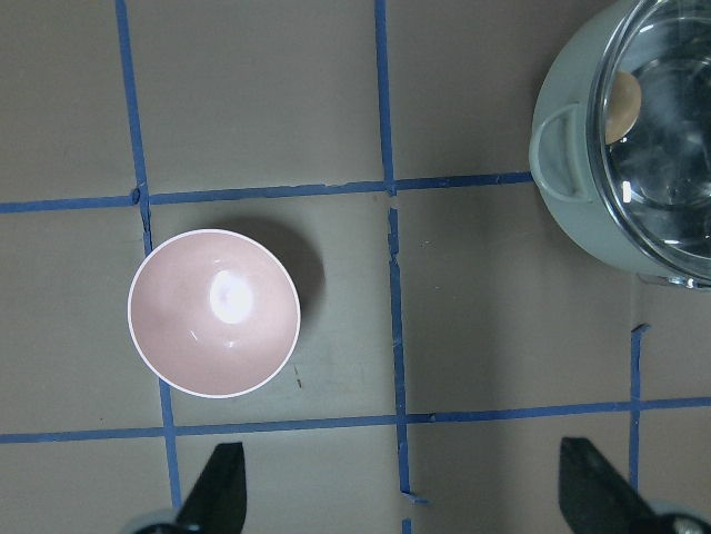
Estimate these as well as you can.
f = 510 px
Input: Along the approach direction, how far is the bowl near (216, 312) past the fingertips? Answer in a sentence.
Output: For the fingertips to be even with the bowl, the arm must advance 34.4cm.
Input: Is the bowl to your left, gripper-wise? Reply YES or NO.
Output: YES
